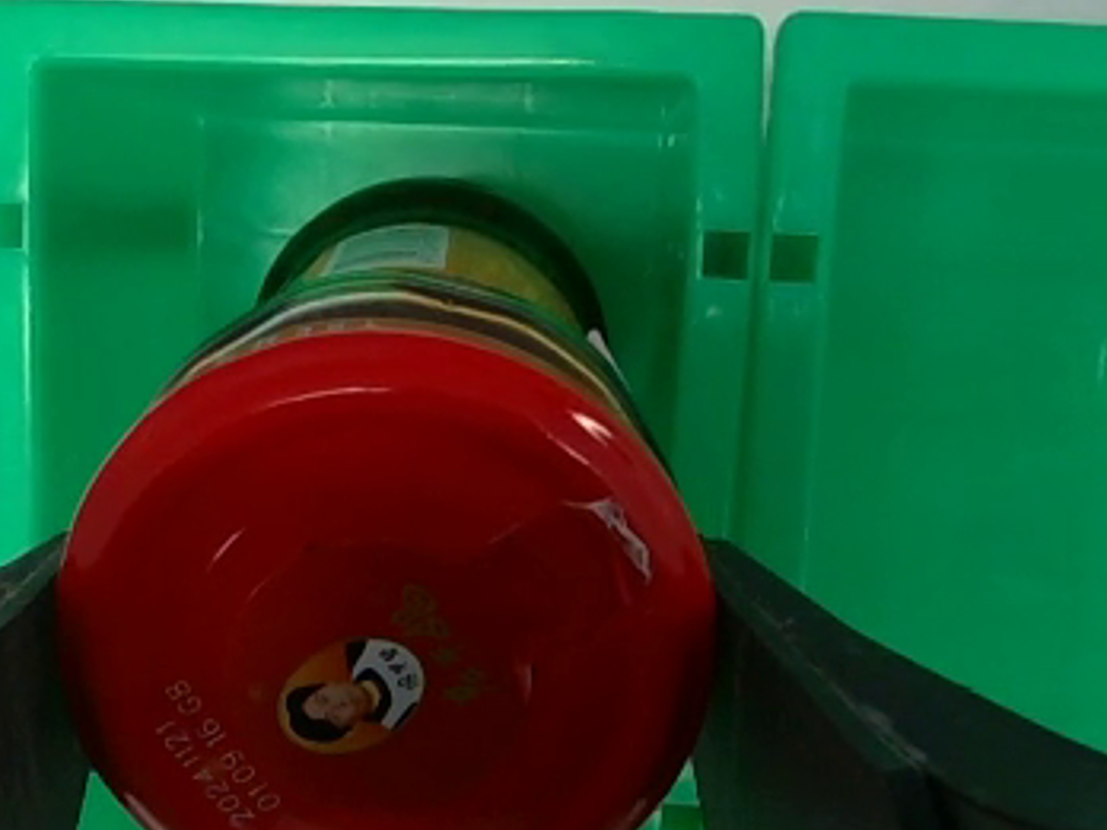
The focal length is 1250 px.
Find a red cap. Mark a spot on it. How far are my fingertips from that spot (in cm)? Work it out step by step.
Where the fingertips would meet: pixel (395, 562), depth ≈ 14.9 cm
Red cap: pixel (386, 624), depth ≈ 11.8 cm
Forward = object depth - fingertip depth = 11.8 - 14.9 = -3.1 cm
Right of the fingertips ≈ 0.0 cm
Down from the fingertips ≈ 0.3 cm
Distance = sqrt(forward^2 + right^2 + down^2) = sqrt((-3.1)^2 + 0.0^2 + 0.3^2) = 3.1 cm
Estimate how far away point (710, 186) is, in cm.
18.3
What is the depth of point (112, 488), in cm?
11.8
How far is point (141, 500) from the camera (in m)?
0.117
